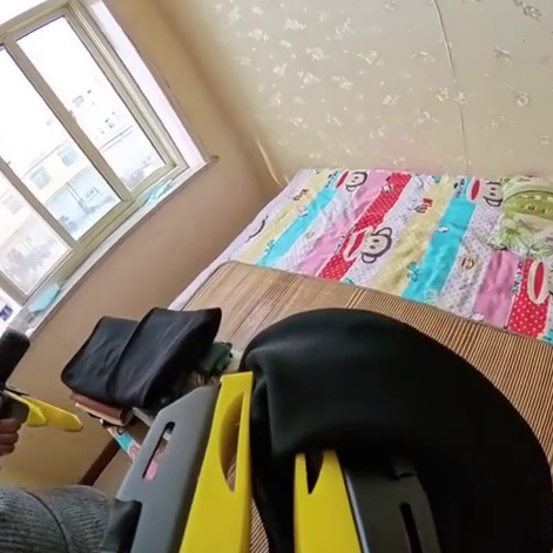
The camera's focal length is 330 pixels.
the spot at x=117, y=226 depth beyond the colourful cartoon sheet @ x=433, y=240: 0.84 metres.
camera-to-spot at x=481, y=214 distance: 1.70 metres.
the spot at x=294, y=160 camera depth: 2.94 metres.
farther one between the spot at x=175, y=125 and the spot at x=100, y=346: The spot at x=175, y=125.
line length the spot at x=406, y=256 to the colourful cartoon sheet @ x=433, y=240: 0.19 metres.
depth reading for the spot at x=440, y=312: 1.34 metres.
